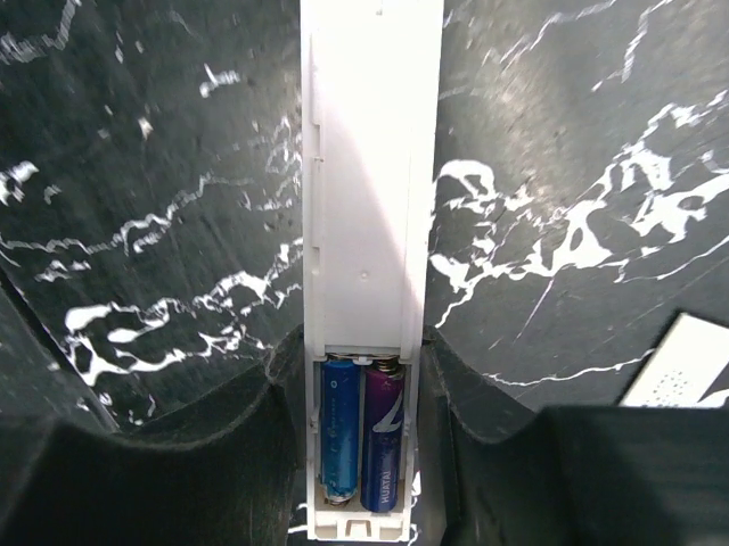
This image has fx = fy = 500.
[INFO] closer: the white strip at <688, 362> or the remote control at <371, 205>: remote control
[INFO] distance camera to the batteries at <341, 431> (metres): 0.131
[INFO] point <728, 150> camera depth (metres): 0.168
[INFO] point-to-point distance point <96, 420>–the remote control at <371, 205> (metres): 0.224
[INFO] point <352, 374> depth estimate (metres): 0.128
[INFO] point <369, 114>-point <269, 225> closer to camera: point <369, 114>
